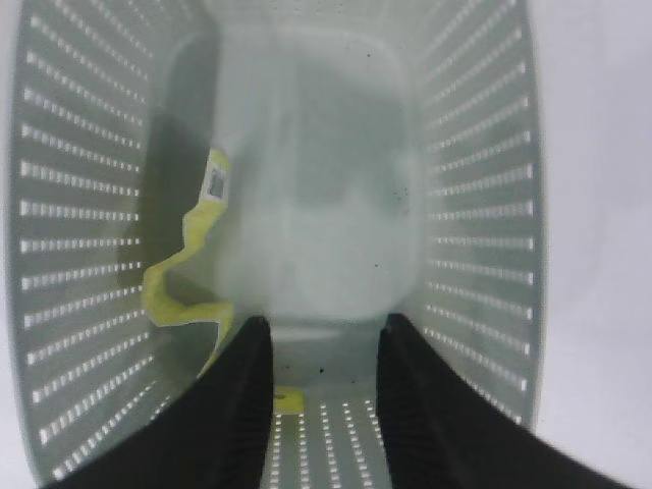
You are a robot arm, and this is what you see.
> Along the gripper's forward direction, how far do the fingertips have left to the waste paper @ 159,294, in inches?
Around 3.4 inches to go.
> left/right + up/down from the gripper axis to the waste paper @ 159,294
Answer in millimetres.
It's 69 millimetres left and 43 millimetres down in the gripper's frame.
